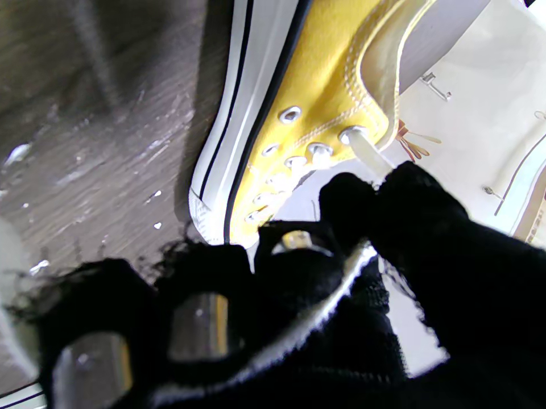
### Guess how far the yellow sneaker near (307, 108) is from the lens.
Approximately 5.0 inches.

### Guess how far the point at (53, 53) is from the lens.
Approximately 2.9 inches.

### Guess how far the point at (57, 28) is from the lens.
Approximately 2.8 inches.

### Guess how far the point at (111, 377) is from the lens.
Approximately 2.1 inches.

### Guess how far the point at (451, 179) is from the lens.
Approximately 25.3 inches.

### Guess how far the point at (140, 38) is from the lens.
Approximately 3.6 inches.

